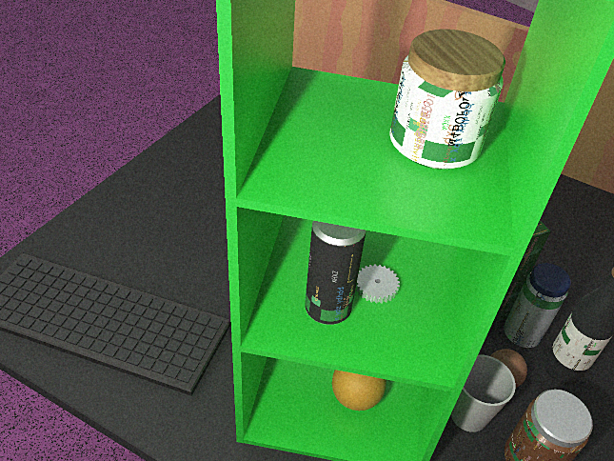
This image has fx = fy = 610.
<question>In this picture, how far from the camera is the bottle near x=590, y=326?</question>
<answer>That's 79.6 cm.</answer>
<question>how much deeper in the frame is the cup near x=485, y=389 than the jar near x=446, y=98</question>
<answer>Something like 35.1 cm.</answer>
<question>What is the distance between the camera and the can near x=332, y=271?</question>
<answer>About 60.6 cm from the camera.</answer>
